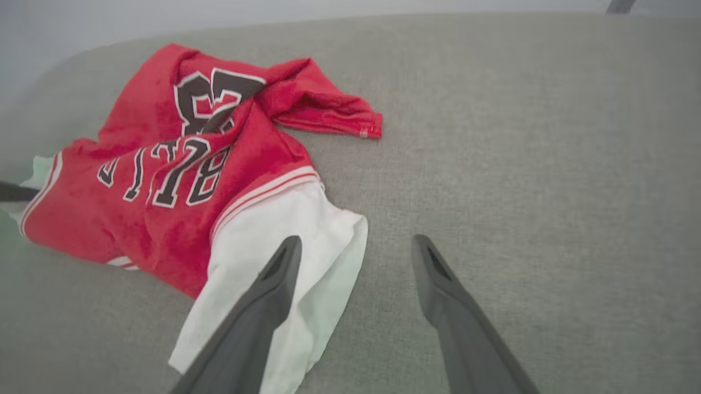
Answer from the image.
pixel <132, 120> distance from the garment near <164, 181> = 9.0 centimeters.
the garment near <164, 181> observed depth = 20.4 centimeters.
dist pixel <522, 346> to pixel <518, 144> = 14.4 centimeters.
